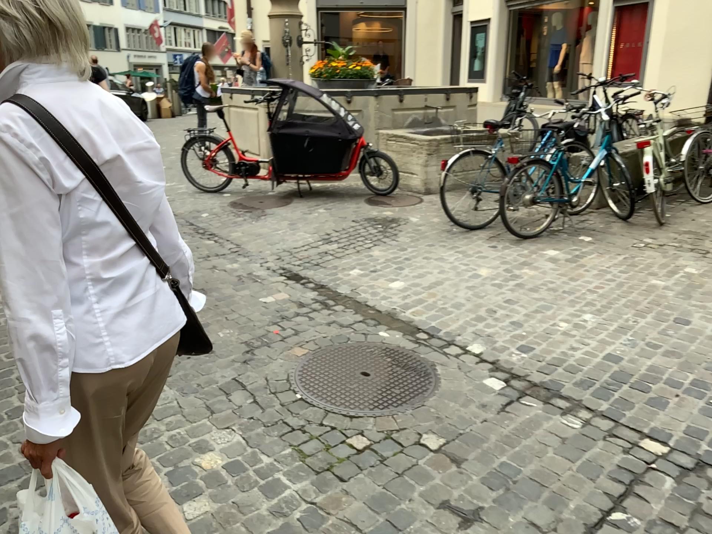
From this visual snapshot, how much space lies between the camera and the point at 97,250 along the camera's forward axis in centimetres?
111

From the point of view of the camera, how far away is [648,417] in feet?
8.38

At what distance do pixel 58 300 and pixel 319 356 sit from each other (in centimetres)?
212

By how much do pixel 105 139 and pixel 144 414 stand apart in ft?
2.19

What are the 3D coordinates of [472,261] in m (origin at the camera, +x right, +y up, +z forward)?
(0.93, 0.04, 4.49)

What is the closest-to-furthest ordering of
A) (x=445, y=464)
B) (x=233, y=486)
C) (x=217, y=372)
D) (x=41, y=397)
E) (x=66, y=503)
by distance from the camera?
(x=41, y=397)
(x=66, y=503)
(x=233, y=486)
(x=445, y=464)
(x=217, y=372)

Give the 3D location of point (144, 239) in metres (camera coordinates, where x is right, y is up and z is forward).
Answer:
(-0.42, 0.06, 1.20)

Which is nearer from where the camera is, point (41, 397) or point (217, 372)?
point (41, 397)

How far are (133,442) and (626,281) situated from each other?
138 inches

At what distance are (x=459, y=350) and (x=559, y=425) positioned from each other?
77 cm

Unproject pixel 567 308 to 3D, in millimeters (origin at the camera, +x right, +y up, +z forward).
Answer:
(1330, -254, 3621)

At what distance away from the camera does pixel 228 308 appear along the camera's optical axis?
3.72 m

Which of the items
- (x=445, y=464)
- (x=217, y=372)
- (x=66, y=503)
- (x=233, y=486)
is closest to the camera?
(x=66, y=503)

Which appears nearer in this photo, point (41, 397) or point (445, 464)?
point (41, 397)

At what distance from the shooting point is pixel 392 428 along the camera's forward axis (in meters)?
2.46

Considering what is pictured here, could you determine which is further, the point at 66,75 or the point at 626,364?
the point at 626,364

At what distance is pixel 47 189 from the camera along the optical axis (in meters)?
1.02

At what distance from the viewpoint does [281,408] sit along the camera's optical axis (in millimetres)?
2594

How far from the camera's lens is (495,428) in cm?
248

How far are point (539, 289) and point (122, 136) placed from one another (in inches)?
130

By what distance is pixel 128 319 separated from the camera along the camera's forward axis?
3.82 ft

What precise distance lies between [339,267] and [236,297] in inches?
35.7

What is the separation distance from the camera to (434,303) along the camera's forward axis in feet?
12.4
